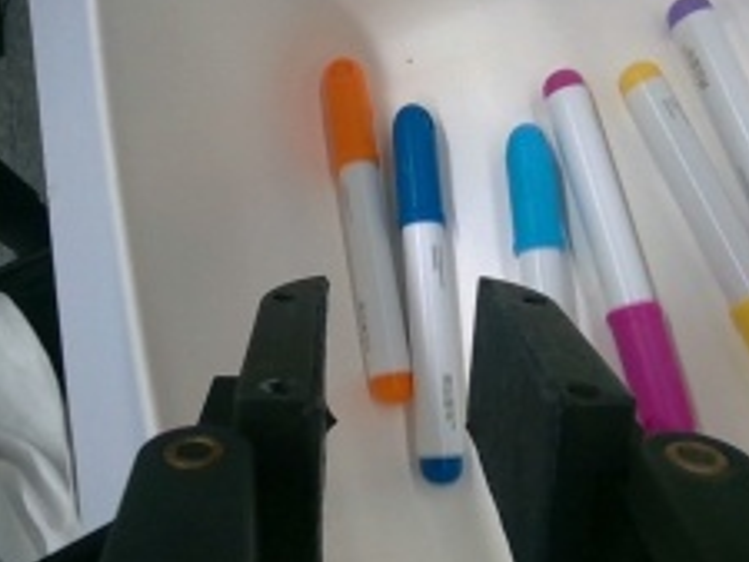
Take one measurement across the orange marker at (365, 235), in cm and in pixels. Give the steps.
Real span ~ 13.1 cm
Endpoints: (339, 57), (391, 403)
Apparent span = sqrt((391 - 339)**2 + (403 - 57)**2) = 350 px
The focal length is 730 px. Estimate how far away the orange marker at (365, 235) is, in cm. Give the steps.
Distance from the camera = focal length * real span / apparent span = 730 * 13.1 / 350 = 27.3 cm
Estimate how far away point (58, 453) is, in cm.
39.3
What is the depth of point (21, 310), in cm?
42.8
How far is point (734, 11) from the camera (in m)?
0.25
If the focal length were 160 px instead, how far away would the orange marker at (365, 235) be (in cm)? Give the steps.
Distance from the camera = focal length * real span / apparent span = 160 * 13.1 / 350 = 6.0 cm
